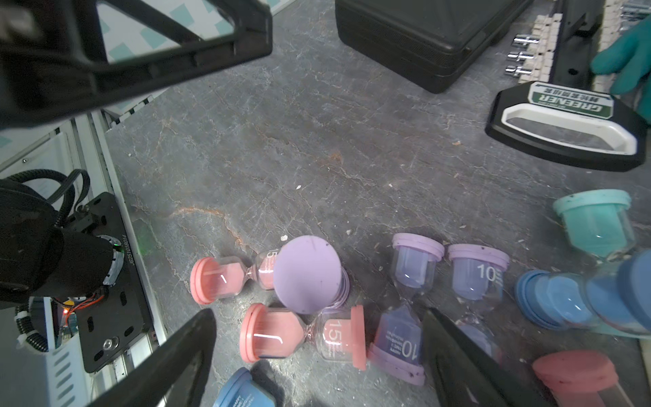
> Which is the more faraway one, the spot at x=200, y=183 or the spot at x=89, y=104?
spot at x=200, y=183
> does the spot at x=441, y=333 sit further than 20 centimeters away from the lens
No
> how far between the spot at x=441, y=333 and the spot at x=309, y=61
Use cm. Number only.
38.0
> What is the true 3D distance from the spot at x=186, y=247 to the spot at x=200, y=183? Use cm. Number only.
8.0
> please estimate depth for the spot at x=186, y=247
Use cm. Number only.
27.3
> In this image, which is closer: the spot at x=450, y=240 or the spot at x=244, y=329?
spot at x=244, y=329
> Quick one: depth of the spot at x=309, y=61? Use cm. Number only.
36.2
